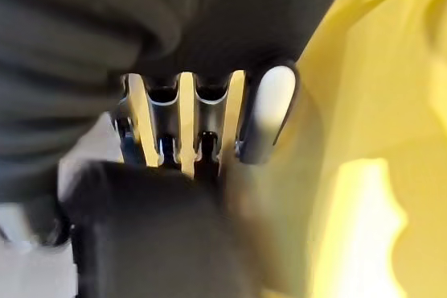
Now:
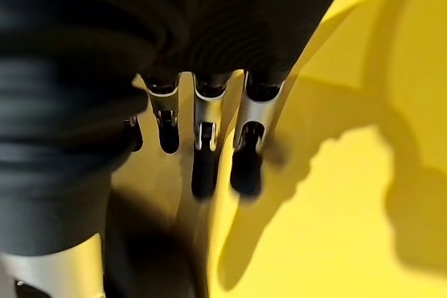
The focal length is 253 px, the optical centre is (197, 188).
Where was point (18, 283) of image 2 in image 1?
on the gripper
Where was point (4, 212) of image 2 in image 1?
moved
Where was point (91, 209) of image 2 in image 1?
on the gripper
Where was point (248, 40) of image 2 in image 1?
on the gripper
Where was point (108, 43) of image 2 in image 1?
on the gripper
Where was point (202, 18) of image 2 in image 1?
on the gripper
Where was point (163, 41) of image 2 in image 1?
on the gripper
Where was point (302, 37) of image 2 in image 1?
on the gripper
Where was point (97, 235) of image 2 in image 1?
on the gripper
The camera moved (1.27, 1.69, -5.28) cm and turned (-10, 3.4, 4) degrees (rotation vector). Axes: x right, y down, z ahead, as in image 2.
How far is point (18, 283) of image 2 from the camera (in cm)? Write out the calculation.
Match in image 1: it moves with the camera, so can't triangulate
Estimated depth ≈ 7.6 cm
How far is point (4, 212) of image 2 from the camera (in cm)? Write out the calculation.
Match in image 1: it moved, so can't triangulate
Estimated depth ≈ 6.0 cm
